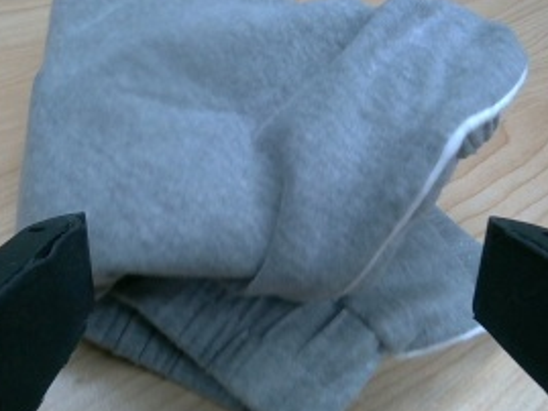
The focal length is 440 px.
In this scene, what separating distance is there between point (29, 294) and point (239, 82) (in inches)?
3.77

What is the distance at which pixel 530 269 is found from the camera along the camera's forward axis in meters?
0.083

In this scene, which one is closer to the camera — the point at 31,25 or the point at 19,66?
the point at 19,66

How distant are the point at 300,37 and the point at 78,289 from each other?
0.102 m

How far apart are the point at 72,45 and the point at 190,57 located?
0.159 feet

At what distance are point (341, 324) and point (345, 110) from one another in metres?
0.066

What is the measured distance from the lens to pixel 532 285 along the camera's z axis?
3.25 inches

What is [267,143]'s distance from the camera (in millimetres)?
131

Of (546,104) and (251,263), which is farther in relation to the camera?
(546,104)

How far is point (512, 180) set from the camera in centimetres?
24.0

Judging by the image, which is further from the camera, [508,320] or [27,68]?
[27,68]

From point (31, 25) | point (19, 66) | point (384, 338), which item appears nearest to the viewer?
point (384, 338)

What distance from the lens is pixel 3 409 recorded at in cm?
6.1

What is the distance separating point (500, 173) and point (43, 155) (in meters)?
0.219

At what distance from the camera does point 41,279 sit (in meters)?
0.071

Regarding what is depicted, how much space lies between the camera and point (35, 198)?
0.117 meters

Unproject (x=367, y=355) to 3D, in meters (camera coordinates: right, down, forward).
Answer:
(0.028, 0.046, 0.137)

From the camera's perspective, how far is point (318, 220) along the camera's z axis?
0.393 ft

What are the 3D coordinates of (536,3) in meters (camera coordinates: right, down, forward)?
(0.201, -0.156, 0.358)

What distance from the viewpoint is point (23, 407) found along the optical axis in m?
0.066

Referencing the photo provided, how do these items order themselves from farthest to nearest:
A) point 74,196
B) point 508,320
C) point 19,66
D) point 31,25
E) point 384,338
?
point 31,25 > point 19,66 > point 384,338 > point 74,196 > point 508,320

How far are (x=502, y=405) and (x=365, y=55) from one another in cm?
13.7

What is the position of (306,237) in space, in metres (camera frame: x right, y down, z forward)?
(0.008, 0.008, 0.119)
